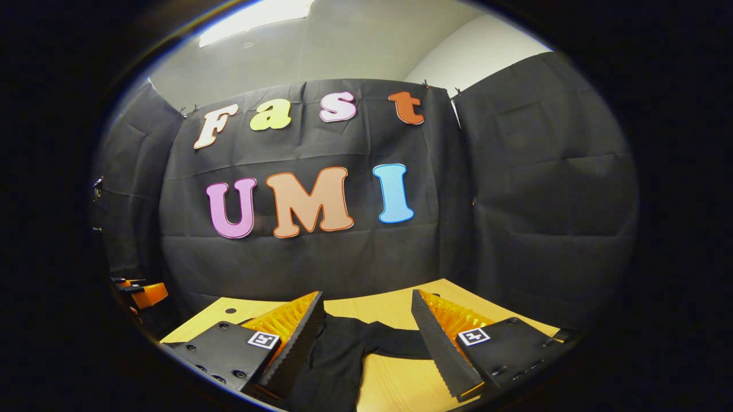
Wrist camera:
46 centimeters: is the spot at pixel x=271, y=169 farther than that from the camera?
Yes
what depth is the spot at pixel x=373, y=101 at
82 centimeters
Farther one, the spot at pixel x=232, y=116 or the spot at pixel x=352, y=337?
The spot at pixel x=232, y=116
